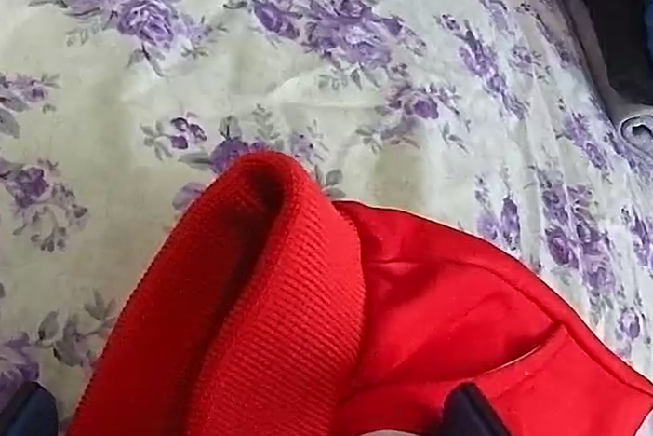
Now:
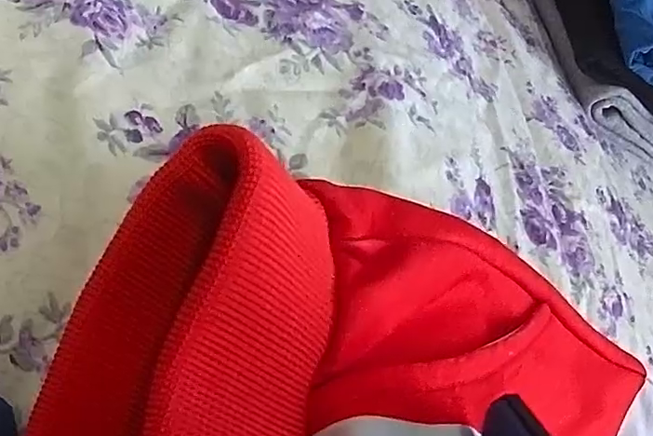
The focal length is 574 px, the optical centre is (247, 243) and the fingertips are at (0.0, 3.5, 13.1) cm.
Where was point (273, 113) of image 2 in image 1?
[312, 128]
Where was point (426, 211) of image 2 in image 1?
[454, 234]
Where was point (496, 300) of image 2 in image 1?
[516, 321]
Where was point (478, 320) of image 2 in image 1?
[498, 340]
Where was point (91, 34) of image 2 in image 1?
[138, 42]
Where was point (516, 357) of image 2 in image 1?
[531, 376]
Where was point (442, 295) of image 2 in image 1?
[465, 315]
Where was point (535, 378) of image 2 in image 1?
[548, 397]
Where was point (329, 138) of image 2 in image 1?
[365, 154]
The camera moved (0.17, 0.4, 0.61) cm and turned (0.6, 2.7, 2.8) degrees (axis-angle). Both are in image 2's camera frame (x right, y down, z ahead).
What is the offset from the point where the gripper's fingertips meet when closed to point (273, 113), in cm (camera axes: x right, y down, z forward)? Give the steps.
In image 1: (312, 128)
Lens distortion: small
Corrected for the turn = (312, 128) rotated by (-0.6, -2.7, -2.8) degrees = (279, 132)
Disparity in y = 132 − 113 = 19 px
Pixels from centre = 132 − 243 = -111 px
Depth = (focal length × move down − pixels from centre × move ahead) ÷ disparity = (574 × 0.4 − (-111) × 0.61) ÷ 19 = (229.6 − (-67.71)) ÷ 19 = 297.31 ÷ 19 = 15.6 cm
Right of the camera = (x − centre x) × depth ÷ focal length = (273 − 247) × 15.6 ÷ 574 = 0.7 cm
Down from the camera = (y − centre y) × depth ÷ focal length = (113 − 243) × 15.6 ÷ 574 = -3.5 cm
From the fingertips = (right, down, depth) − fingertips = (0.7, -3.5, 15.6) − (0.0, 3.5, 13.1) = (0.7, -7.0, 2.5) cm
Is that point where the fingertips would close? no
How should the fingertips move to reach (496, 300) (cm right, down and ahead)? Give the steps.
In image 1: (516, 321)
Lens distortion: too large to triangulate
Estimated depth ≈ 15.4 cm
Right of the camera ≈ 7.2 cm
Down from the camera ≈ 1.6 cm
From the fingertips = (right, down, depth) − fingertips = (7.2, 1.6, 15.4) − (0.0, 3.5, 13.1) = (7.2, -1.9, 2.3) cm
Is that point where the fingertips would close? no
